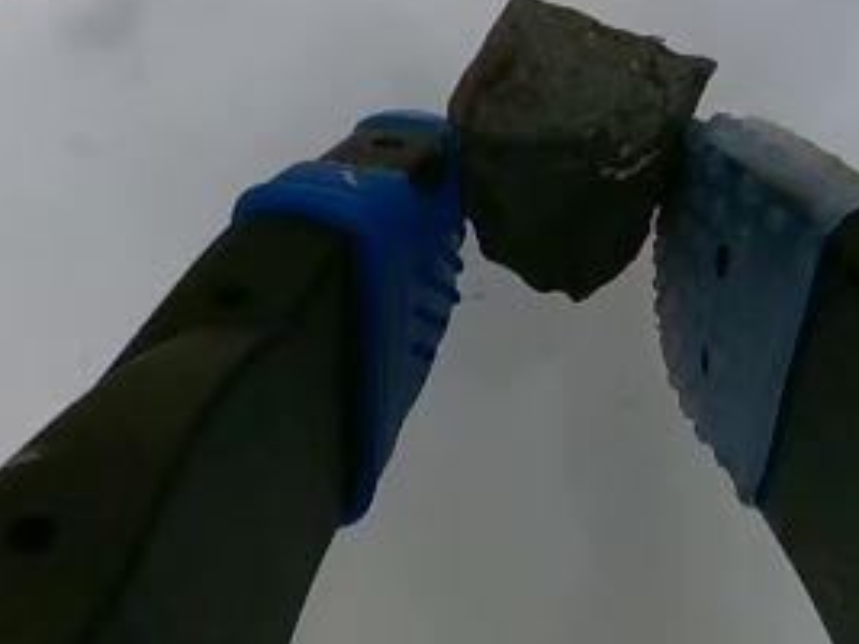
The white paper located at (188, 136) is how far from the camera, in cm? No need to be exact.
It's roughly 14 centimeters from the lens.

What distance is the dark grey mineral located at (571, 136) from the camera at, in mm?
Estimated at 131 millimeters.

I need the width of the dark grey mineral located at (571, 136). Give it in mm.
Just about 25 millimeters.

